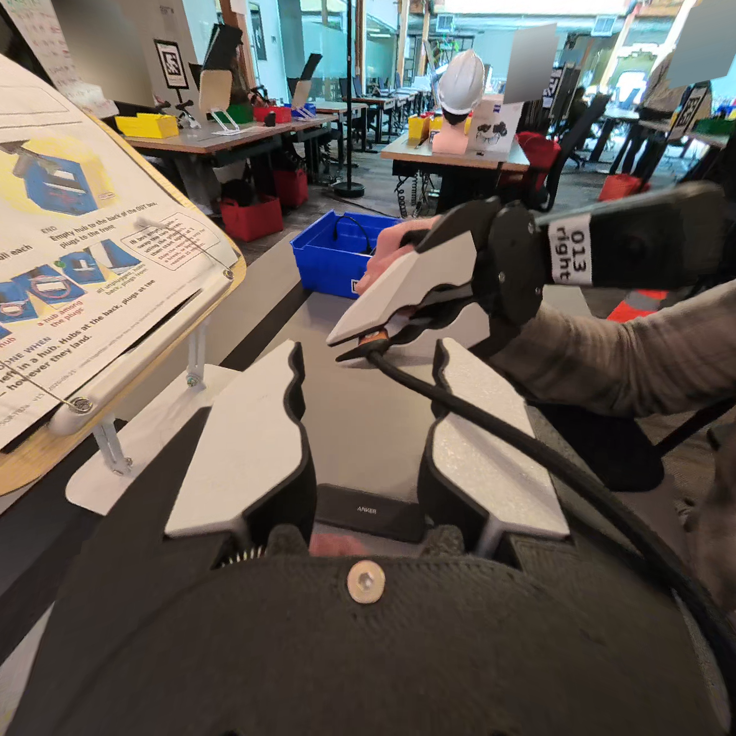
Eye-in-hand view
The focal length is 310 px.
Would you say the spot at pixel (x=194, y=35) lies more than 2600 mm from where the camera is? yes
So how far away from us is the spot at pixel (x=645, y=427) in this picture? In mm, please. 1358 mm
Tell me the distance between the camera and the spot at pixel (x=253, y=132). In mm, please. 2299 mm
